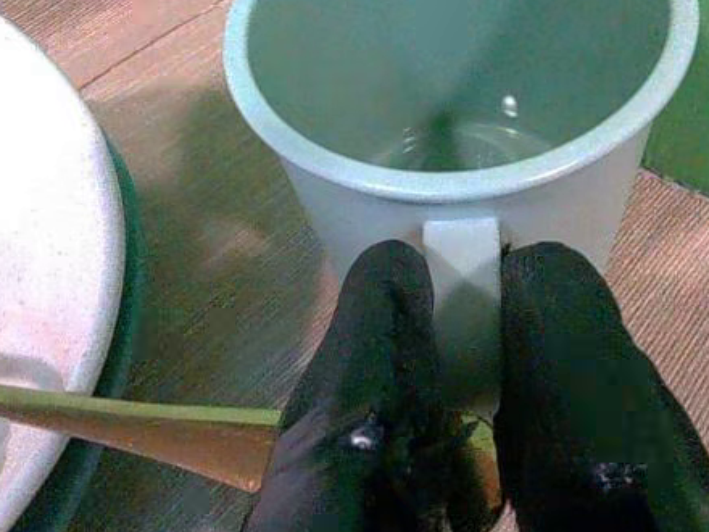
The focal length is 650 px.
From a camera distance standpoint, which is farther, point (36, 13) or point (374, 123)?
point (36, 13)

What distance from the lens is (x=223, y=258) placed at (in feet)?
0.708

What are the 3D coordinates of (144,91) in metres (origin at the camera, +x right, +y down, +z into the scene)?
(-0.088, -0.074, 0.279)

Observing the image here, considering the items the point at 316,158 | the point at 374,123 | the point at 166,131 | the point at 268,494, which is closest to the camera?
the point at 268,494

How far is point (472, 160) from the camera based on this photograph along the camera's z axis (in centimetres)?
18.4

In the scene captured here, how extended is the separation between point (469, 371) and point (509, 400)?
0.014 m

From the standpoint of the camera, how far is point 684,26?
0.338 feet

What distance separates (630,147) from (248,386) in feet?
0.414

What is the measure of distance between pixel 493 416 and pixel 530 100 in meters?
0.115

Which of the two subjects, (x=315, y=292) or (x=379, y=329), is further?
(x=315, y=292)

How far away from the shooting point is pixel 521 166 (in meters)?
0.092

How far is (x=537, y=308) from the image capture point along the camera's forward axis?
73mm

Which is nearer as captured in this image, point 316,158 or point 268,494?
point 268,494

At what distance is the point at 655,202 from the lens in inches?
7.78

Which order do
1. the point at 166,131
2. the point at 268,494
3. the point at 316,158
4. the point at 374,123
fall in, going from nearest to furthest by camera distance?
1. the point at 268,494
2. the point at 316,158
3. the point at 374,123
4. the point at 166,131

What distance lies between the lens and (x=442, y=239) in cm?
9.4

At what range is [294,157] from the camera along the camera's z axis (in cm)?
10.4

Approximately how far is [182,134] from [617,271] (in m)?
0.167

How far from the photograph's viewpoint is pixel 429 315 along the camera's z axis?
7.9 cm

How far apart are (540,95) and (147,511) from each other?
0.146 m

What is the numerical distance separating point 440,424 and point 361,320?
0.047 ft

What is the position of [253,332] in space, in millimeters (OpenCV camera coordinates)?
(-29, 19, 198)

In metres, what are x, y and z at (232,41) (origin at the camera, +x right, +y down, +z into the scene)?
(-0.023, -0.043, 0.124)
